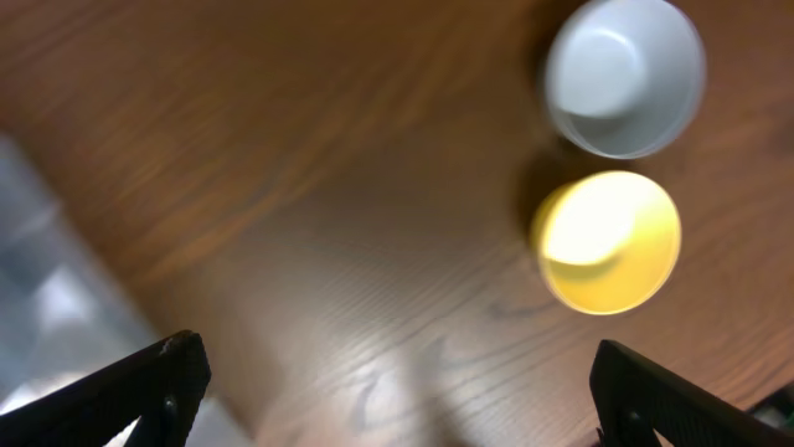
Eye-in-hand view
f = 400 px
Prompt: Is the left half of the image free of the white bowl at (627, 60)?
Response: Yes.

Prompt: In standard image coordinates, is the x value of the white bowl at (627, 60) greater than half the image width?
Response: Yes.

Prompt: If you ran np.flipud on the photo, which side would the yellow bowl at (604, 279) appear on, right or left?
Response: Right.

